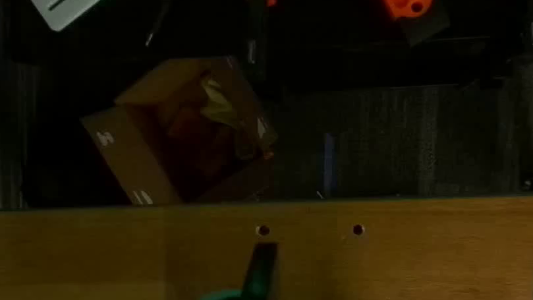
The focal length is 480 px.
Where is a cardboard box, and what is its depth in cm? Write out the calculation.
Pixel: (182, 136)
Endpoints: (120, 184), (257, 98)
Size in the image = sqrt((257 - 120)**2 + (184 - 98)**2) = 162 px
Real size ~ 39.0 cm
Depth = focal length * real size / size in the image = 480 * 39.0 / 162 = 115.6 cm
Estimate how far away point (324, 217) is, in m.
0.408
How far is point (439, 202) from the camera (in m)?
0.401
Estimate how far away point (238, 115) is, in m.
1.233
